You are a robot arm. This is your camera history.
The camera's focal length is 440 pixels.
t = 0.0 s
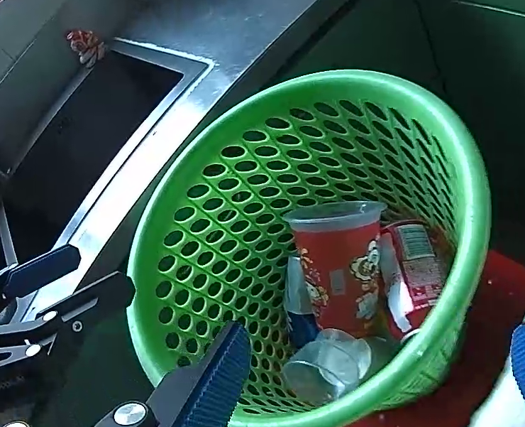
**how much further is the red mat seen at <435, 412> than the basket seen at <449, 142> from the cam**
13.5 cm.

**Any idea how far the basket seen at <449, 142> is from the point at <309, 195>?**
20.4 cm.

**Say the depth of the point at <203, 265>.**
39.4 cm.

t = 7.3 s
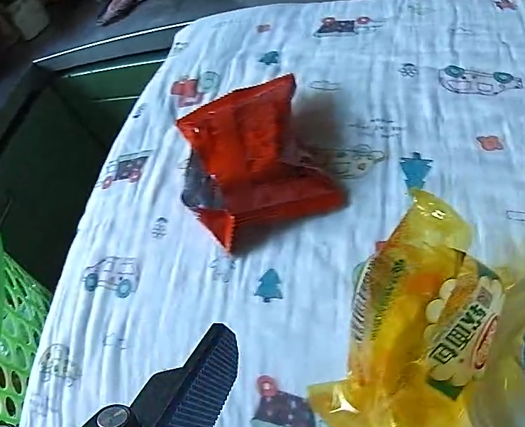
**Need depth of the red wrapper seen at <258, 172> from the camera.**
23.1 cm.

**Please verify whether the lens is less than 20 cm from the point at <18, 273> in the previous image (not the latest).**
No.

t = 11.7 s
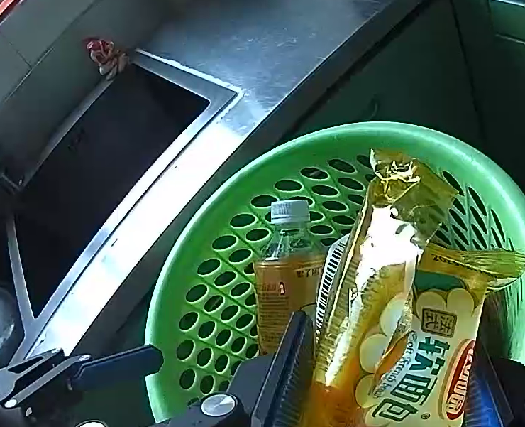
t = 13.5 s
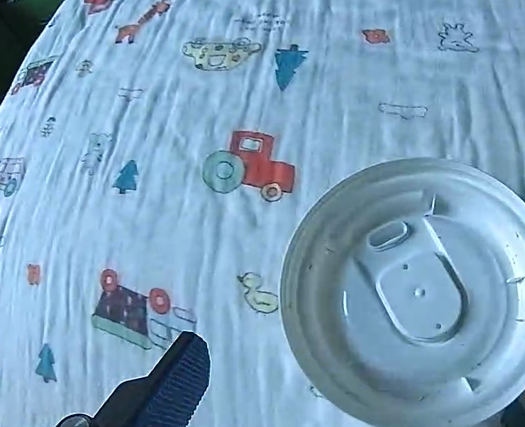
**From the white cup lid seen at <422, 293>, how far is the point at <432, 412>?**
4.4 cm.

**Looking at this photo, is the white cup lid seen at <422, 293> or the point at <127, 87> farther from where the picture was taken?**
The point at <127, 87>.

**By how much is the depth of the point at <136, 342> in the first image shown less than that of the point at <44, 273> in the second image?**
38.0 cm.

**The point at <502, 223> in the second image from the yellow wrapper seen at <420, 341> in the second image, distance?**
9.8 cm.

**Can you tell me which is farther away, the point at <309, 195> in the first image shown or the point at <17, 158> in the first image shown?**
The point at <17, 158> in the first image shown.

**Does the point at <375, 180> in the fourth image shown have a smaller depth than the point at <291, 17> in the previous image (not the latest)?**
Yes.

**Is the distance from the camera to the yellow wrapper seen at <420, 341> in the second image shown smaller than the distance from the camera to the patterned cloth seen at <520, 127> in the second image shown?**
Yes.

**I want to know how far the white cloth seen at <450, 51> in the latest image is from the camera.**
19.2 cm.

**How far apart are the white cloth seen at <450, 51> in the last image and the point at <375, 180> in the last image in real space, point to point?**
9.1 cm.

